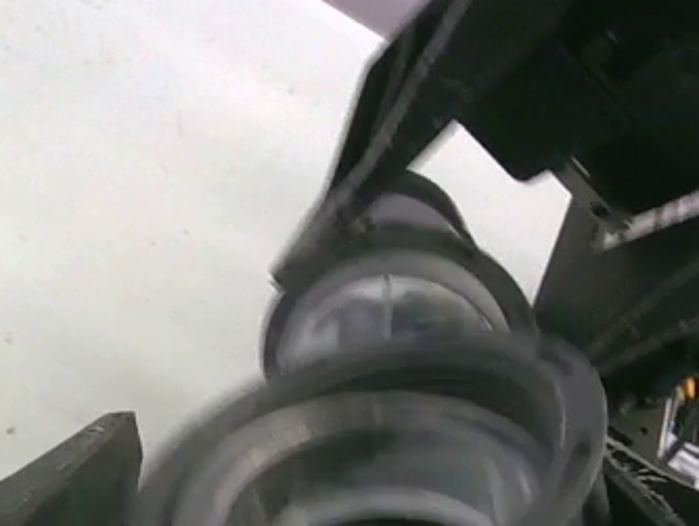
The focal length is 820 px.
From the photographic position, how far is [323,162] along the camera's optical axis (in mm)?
650

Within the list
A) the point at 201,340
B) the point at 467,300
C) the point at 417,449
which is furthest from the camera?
the point at 201,340

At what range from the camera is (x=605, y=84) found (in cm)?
21.1

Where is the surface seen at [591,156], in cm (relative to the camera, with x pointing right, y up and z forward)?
(6.6, 2.9, 22.9)

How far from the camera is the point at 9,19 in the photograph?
2.041 ft

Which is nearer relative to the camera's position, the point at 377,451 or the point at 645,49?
the point at 377,451

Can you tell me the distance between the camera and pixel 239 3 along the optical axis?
0.738 meters

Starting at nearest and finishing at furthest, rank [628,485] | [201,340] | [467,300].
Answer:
[628,485], [467,300], [201,340]

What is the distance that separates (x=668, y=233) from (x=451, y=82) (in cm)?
7.1

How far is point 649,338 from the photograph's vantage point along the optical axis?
0.679 feet

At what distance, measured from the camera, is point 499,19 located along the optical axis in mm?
184

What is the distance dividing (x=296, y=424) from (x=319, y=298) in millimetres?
49

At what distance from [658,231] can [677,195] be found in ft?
0.037

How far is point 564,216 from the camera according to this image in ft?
2.353

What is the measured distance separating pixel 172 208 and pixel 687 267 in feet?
1.382

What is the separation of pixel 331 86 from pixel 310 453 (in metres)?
0.596

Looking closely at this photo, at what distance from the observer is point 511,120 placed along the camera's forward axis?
0.756 ft

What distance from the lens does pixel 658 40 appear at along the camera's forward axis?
0.645 ft

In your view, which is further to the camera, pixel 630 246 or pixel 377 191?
pixel 630 246

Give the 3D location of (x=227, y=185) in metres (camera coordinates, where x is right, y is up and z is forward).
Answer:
(-0.088, 0.055, 0.598)

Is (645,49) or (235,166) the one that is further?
(235,166)

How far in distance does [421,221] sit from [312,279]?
0.098 feet

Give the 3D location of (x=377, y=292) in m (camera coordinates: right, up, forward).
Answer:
(0.006, -0.007, 0.185)
